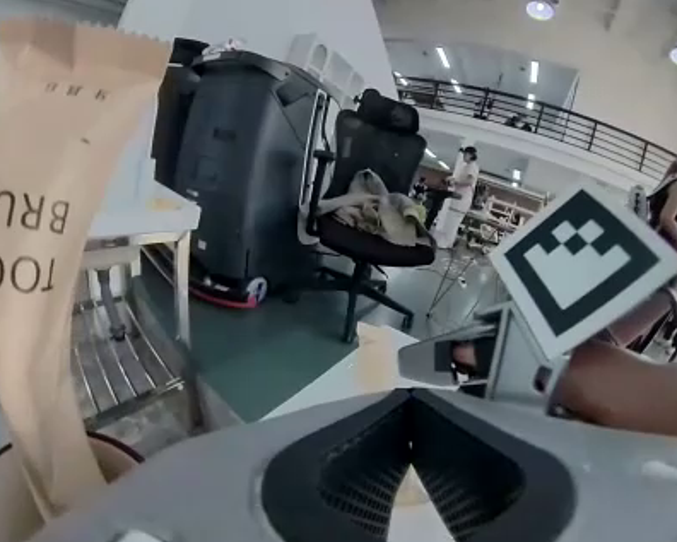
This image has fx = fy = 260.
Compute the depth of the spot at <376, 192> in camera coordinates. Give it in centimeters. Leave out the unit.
125
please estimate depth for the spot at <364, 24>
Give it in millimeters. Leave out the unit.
2470
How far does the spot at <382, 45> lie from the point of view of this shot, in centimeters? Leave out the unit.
287
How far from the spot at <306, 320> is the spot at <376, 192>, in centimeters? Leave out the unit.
70
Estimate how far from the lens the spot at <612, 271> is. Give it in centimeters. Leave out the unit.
6
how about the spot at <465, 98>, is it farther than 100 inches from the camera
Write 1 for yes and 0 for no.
1
